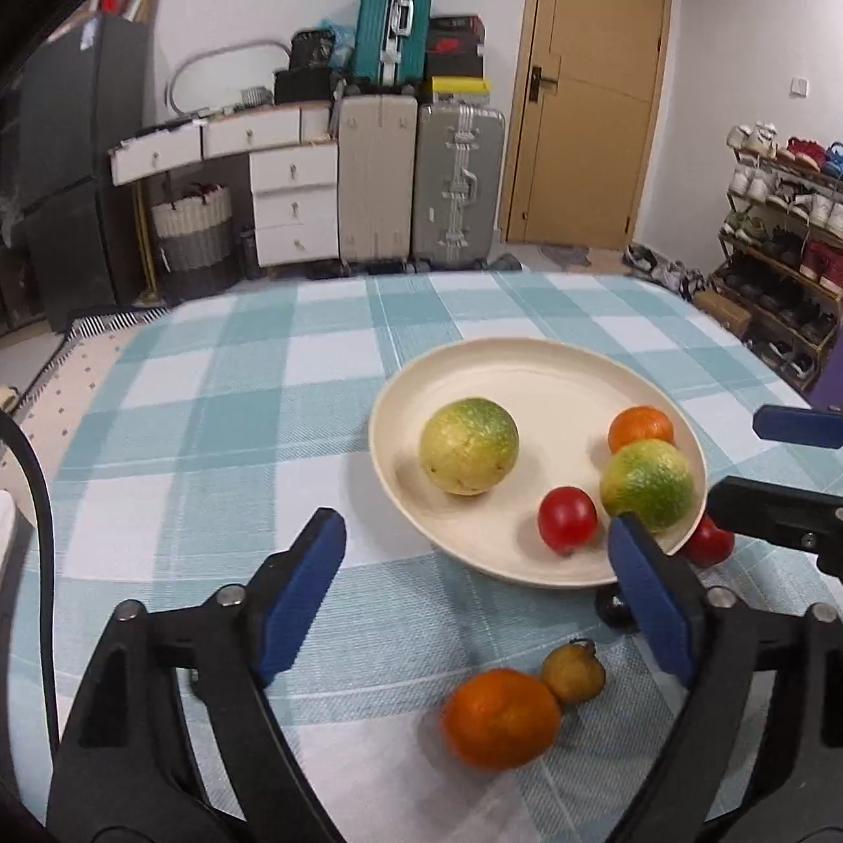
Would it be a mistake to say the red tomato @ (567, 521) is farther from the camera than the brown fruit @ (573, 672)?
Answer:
no
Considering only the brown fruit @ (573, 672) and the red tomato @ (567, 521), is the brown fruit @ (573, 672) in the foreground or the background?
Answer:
the foreground
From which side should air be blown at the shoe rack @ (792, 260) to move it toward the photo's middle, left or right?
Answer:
right
